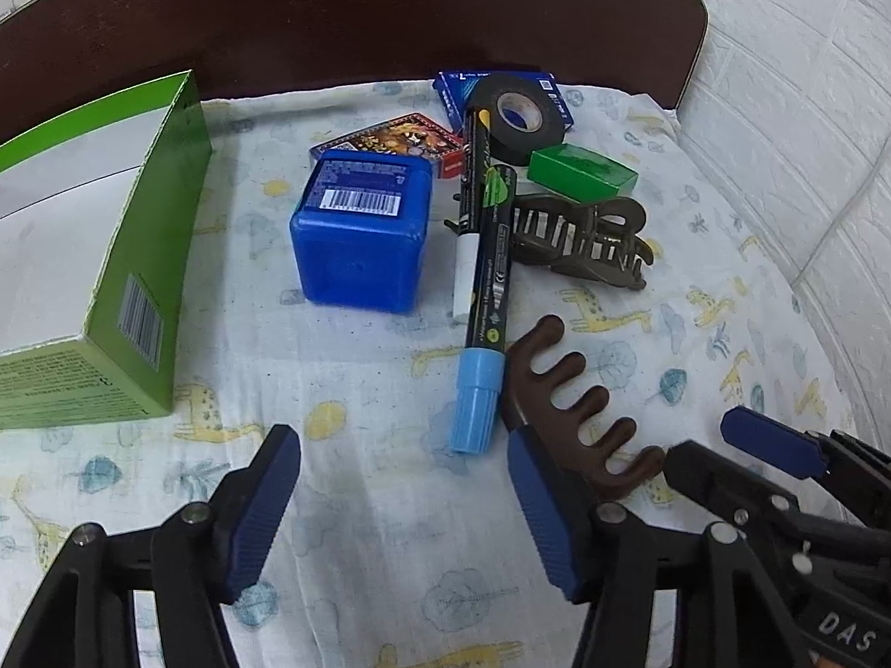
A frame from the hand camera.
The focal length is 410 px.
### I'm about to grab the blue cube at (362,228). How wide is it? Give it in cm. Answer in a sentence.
The real width of the blue cube at (362,228) is roughly 5 centimeters.

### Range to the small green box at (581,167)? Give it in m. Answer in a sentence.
The camera is separated from the small green box at (581,167) by 0.21 meters.

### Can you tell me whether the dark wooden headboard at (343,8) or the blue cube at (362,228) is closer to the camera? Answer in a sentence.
The dark wooden headboard at (343,8) and the blue cube at (362,228) differ in depth, and the closer of them is the blue cube.

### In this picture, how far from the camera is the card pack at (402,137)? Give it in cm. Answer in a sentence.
From the viewpoint of this photo, the card pack at (402,137) is 24 centimeters away.

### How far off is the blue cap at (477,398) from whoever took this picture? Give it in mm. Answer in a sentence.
The blue cap at (477,398) lies at roughly 149 millimeters from the camera.

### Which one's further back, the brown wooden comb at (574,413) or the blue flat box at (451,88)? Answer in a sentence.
Of the pair the brown wooden comb at (574,413) and the blue flat box at (451,88), the one farther out is the blue flat box.

